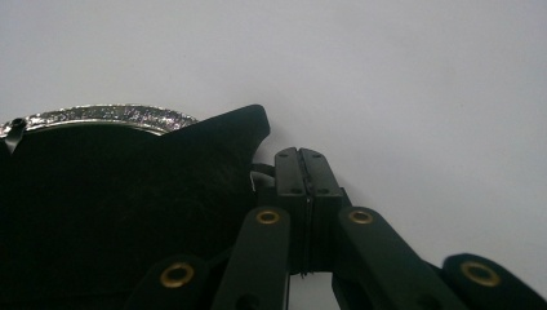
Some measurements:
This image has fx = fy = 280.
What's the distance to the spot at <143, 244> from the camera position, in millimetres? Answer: 89
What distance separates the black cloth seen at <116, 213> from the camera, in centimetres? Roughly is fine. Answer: 9
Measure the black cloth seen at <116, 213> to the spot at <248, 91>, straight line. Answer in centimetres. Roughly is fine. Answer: 9
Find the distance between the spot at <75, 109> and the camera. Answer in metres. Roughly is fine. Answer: 0.12
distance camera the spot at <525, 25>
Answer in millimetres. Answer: 169
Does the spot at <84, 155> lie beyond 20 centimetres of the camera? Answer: no
